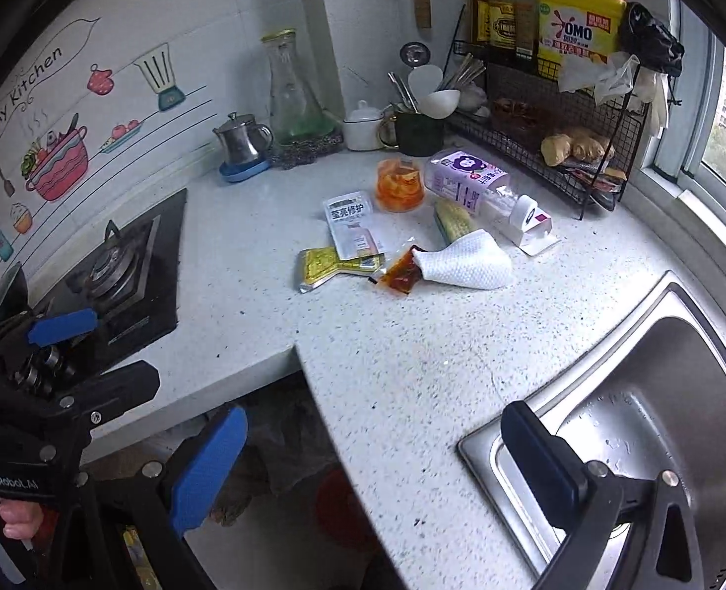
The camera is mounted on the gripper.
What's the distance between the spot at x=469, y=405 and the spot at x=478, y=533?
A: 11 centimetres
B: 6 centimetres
A: 11 centimetres
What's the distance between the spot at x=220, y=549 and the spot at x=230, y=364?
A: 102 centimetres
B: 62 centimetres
A: 102 centimetres
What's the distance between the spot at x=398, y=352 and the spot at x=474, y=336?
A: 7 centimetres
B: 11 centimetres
A: 7 centimetres
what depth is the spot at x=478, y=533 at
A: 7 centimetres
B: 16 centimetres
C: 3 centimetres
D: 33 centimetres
B: 16 centimetres
